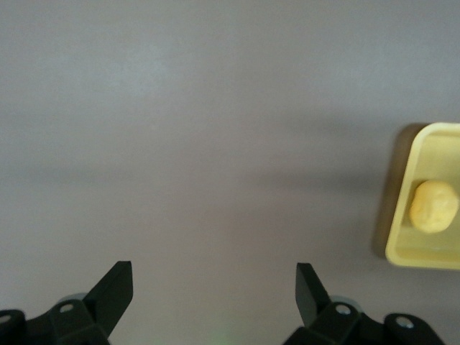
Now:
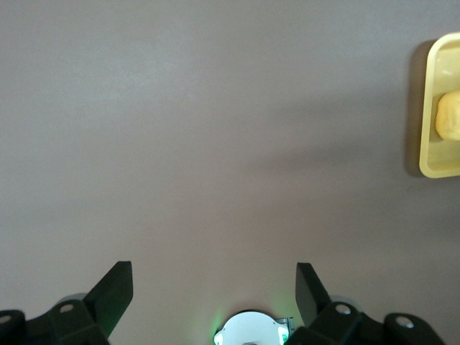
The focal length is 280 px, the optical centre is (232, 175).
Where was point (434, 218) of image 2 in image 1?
[391, 304]
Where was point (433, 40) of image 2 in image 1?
[423, 124]
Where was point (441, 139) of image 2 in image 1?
[413, 227]
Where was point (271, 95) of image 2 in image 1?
[242, 144]
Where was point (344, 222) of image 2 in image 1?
hidden
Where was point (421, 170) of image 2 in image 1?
[387, 253]
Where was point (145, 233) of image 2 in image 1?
[79, 261]
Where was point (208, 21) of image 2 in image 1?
[188, 51]
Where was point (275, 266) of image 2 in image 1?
[216, 322]
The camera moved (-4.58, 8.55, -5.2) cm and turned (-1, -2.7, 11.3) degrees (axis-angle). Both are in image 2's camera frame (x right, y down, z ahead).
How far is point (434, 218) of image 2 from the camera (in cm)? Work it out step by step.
Same point in image 1: (391, 304)
Lens distortion: small
With the camera's turn undone = (391, 304) rotated by (1, 2.7, -11.3) degrees = (430, 266)
Shift in y = 266 - 218 = 48 px
Pixels from centre = 266 - 175 = 91 px
Depth = (focal length * move down - pixels from centre * move ahead) / shift = (280 * 8.55 - 91 * (-5.2)) / 48 = (2394 - (-473.2)) / 48 = 2867.2 / 48 = 59.7 cm
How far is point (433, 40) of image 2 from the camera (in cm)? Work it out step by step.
Same point in image 1: (423, 124)
Lens distortion: small
With the camera's turn undone = (423, 124) rotated by (1, 2.7, -11.3) degrees = (429, 78)
Shift in y = 78 - 40 = 38 px
Pixels from centre = 78 - 175 = -97 px
Depth = (focal length * move down - pixels from centre * move ahead) / shift = (280 * 8.55 - (-97) * (-5.2)) / 38 = (2394 - 504.4) / 38 = 1889.6 / 38 = 49.7 cm
